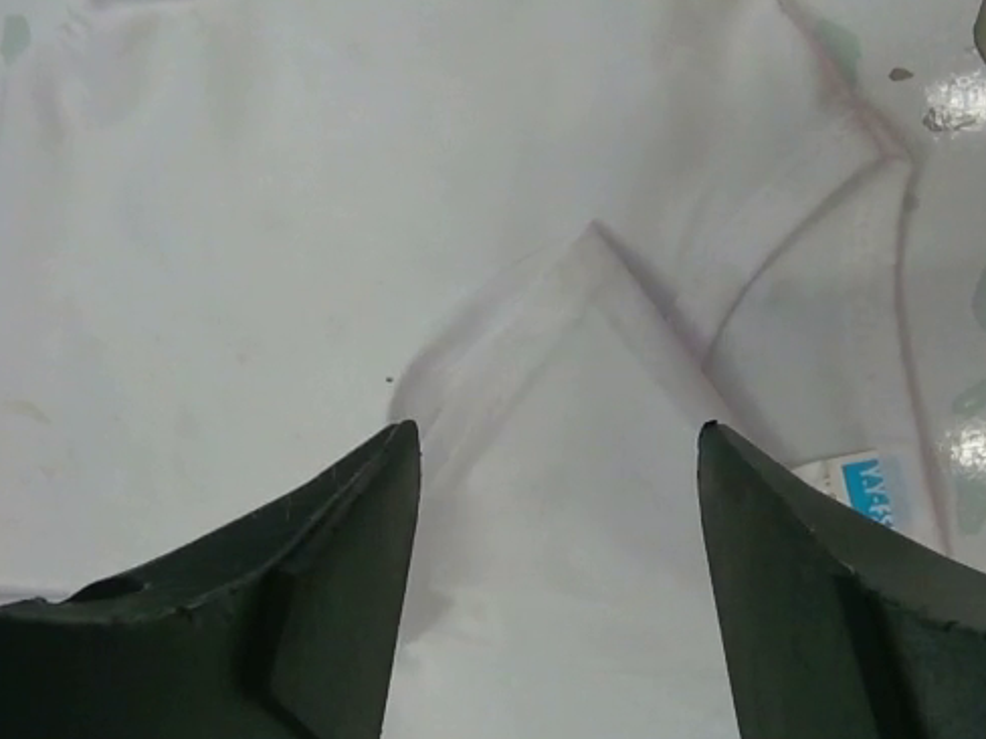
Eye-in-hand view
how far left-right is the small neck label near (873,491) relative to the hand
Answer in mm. About 88 mm to the right.
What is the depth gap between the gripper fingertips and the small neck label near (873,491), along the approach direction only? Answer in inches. Estimated 1.1 in.
